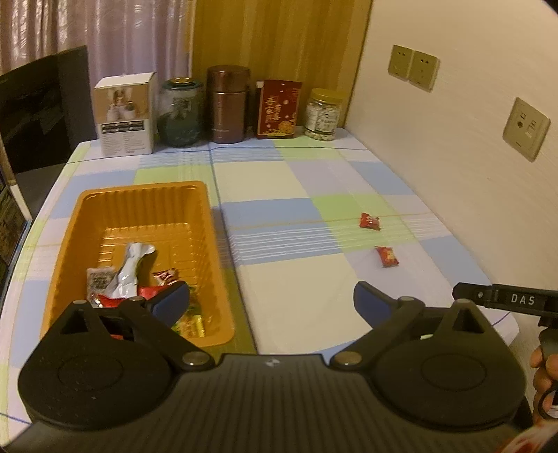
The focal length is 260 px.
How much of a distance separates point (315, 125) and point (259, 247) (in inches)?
18.10

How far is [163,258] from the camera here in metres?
0.357

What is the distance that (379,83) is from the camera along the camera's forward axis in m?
0.638

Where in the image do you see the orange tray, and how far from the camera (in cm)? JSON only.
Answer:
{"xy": [212, 244], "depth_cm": 30.9}

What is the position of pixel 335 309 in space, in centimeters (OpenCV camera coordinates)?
(8.6, 11.9, 32.8)

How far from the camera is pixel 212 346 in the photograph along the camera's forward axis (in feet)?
0.703

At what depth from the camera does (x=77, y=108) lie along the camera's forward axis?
2.164ft

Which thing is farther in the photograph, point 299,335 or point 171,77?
point 171,77

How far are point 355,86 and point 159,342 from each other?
88.1 cm

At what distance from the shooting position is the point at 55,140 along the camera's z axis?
59.9cm

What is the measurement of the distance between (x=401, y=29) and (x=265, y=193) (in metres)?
0.584

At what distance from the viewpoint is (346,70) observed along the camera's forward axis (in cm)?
70.0

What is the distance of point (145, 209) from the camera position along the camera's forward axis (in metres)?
0.387

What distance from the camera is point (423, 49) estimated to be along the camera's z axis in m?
0.448

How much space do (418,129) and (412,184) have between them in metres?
0.143

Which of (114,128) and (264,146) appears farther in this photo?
(264,146)

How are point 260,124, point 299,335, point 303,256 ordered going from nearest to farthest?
point 299,335
point 303,256
point 260,124

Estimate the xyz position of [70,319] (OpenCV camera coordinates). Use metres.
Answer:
(-0.071, 0.035, 0.067)
